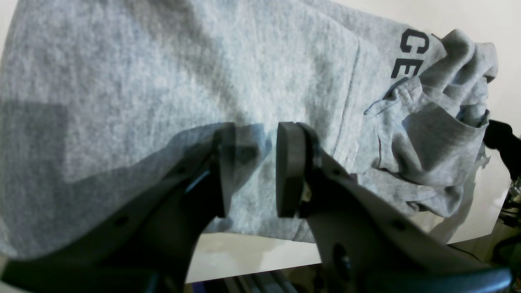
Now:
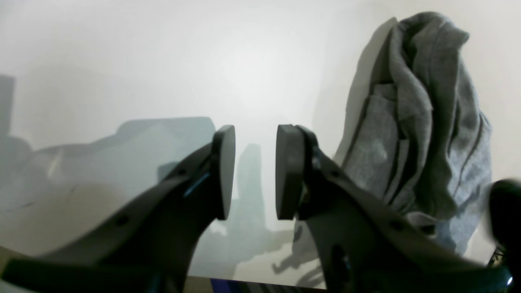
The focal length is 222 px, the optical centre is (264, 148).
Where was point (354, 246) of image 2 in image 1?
on the gripper
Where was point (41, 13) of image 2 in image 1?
out of view
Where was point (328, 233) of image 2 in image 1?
on the gripper
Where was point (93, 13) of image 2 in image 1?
out of view
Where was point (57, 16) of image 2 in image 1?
out of view
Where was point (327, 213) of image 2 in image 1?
on the gripper
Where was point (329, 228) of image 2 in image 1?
on the gripper
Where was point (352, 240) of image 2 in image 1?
on the gripper
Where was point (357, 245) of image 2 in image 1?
on the gripper
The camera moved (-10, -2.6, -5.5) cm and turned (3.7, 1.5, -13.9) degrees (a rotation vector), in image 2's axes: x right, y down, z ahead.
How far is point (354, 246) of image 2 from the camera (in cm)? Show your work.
In image 1: it moves with the camera, so can't triangulate
Estimated depth ≈ 6.7 cm
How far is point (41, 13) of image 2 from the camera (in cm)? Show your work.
In image 1: out of view, so can't triangulate
Estimated depth ≈ 11.8 cm
